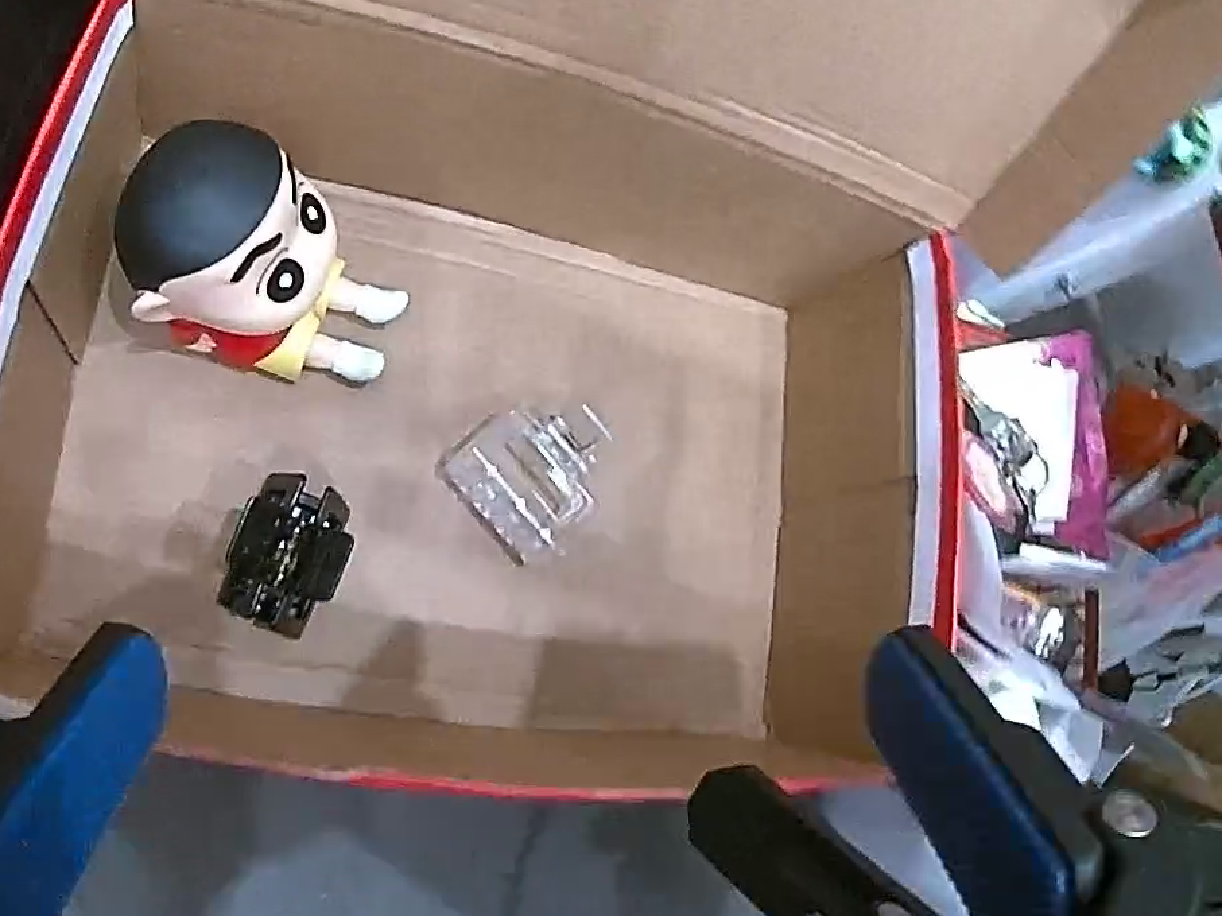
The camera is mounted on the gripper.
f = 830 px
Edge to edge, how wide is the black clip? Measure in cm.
3.6 centimetres
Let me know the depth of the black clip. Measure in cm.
24.5 centimetres
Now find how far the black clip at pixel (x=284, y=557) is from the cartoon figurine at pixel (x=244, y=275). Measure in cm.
8.6 centimetres
